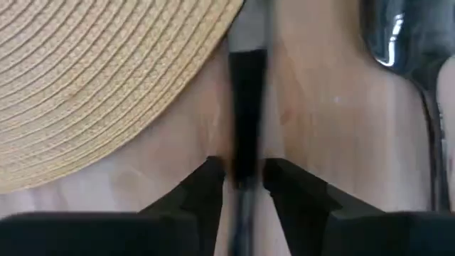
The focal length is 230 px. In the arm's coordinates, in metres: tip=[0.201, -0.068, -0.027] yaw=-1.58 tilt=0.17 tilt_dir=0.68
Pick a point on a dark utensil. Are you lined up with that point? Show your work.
Dark utensil: pixel (245, 107)
Going straight down, the gripper lands at: (247, 168)
Error right in the picture: about -0.001 m
Error up in the picture: about 0.030 m
Picture right, in the arm's axes = (cos(yaw), sin(yaw)) = (cos(-1.58), sin(-1.58)) = (-0.009, -1.000)
Picture up, in the arm's axes = (-sin(yaw), cos(yaw)) = (1.000, -0.009)
Move = error right * picture right + error up * picture up = -0.001 * (-0.009, -1.000) + 0.030 * (1.000, -0.009) = (0.030, 0.001) m
New position = tip + move = (0.201, -0.068) + (0.030, 0.001) = (0.231, -0.067) m
Length of the move = sqrt(0.030^2 + 0.001^2) = 0.030 m
Lined up (within 0.02 m)? 0.030 >= 0.02, so no
